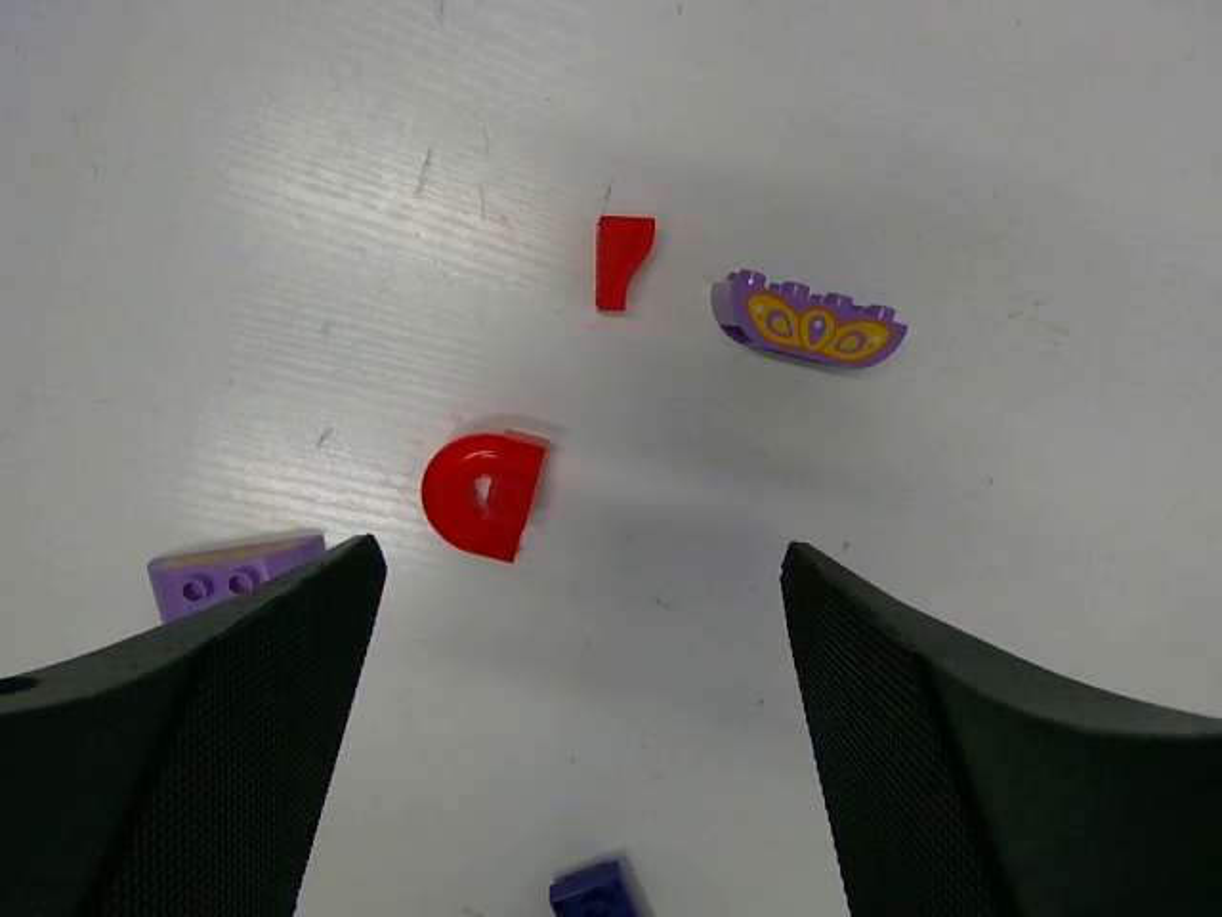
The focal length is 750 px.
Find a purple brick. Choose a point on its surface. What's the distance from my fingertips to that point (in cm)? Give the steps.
Where the fingertips would meet: pixel (578, 552), depth ≈ 14.9 cm
Purple brick: pixel (193, 581), depth ≈ 25.7 cm
Forward = object depth − fingertip depth = 25.7 − 14.9 = 10.8 cm
Right of the fingertips ≈ -13.8 cm
Down from the fingertips ≈ 2.3 cm
Total distance = √(forward² + right² + down²) = √(10.8² + (-13.8)² + 2.3²) = 17.7 cm
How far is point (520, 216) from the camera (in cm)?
26.2
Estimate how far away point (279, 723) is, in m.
0.106
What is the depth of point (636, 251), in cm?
25.5
